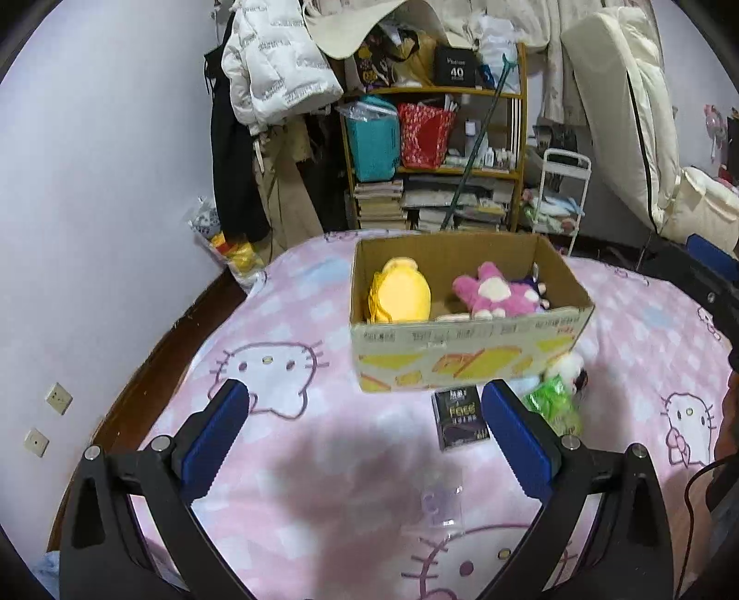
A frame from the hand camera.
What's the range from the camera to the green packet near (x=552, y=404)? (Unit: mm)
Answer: 228 millimeters
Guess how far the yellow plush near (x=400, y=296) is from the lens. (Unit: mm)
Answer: 316 millimeters
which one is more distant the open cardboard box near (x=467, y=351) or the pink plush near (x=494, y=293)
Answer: the pink plush
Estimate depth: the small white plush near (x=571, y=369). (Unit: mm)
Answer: 248 millimeters
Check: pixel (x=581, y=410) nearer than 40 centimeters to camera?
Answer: yep
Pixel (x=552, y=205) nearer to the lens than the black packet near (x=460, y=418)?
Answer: nope
